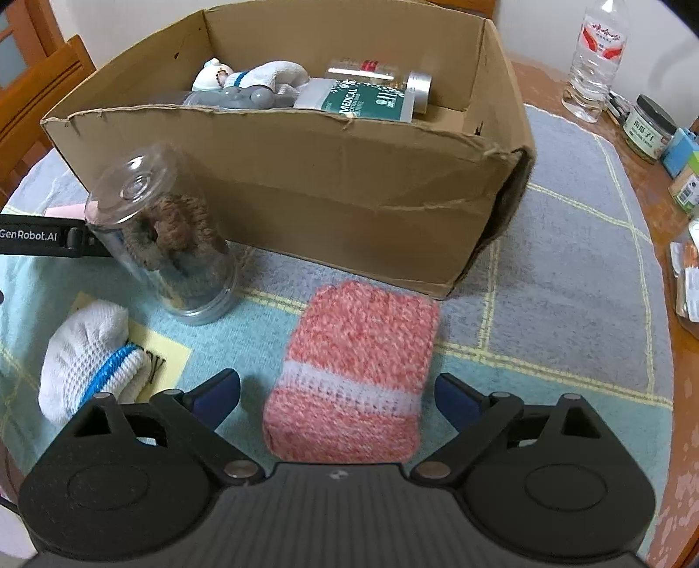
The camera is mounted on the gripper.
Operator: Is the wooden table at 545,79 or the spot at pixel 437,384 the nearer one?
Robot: The spot at pixel 437,384.
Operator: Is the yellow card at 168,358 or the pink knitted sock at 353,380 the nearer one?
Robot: The pink knitted sock.
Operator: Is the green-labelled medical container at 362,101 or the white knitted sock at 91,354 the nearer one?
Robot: The white knitted sock.
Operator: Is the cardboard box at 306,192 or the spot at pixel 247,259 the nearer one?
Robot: The cardboard box at 306,192.
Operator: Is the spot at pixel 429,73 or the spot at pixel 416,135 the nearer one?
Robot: The spot at pixel 416,135.
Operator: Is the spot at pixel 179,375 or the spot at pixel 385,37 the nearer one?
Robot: The spot at pixel 179,375.
